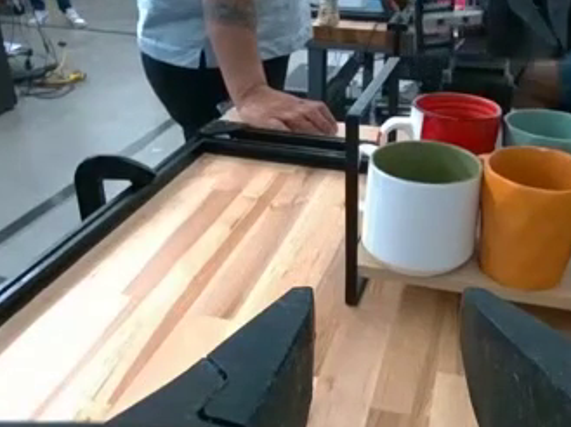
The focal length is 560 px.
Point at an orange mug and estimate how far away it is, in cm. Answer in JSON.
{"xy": [540, 216], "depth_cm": 42.5}
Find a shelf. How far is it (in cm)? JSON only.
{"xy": [566, 294], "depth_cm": 46.8}
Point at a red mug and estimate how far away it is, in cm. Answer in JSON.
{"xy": [460, 122], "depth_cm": 52.4}
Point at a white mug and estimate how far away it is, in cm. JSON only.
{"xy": [422, 207], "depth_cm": 44.4}
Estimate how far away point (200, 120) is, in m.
1.230
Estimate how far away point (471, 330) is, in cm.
9.8
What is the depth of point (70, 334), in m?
0.472
